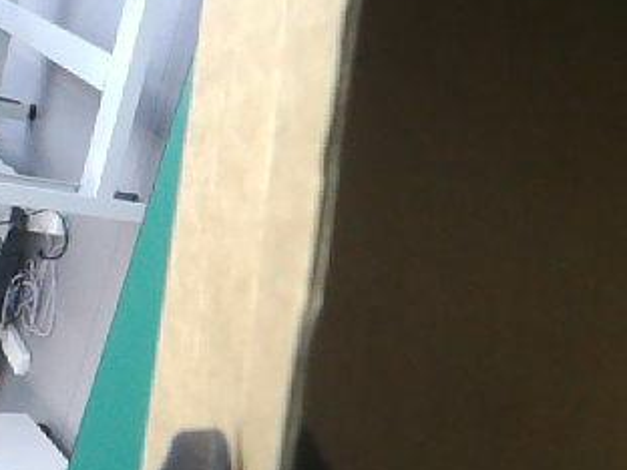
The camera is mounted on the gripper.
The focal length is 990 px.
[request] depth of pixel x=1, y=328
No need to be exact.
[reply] roughly 247 centimetres
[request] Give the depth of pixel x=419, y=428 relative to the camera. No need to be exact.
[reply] roughly 17 centimetres
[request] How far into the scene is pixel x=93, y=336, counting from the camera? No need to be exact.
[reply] roughly 213 centimetres
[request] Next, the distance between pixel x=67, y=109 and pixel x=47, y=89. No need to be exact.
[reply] roughly 14 centimetres
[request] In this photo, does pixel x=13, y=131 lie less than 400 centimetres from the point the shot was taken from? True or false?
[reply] true
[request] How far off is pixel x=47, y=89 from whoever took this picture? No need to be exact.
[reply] roughly 242 centimetres
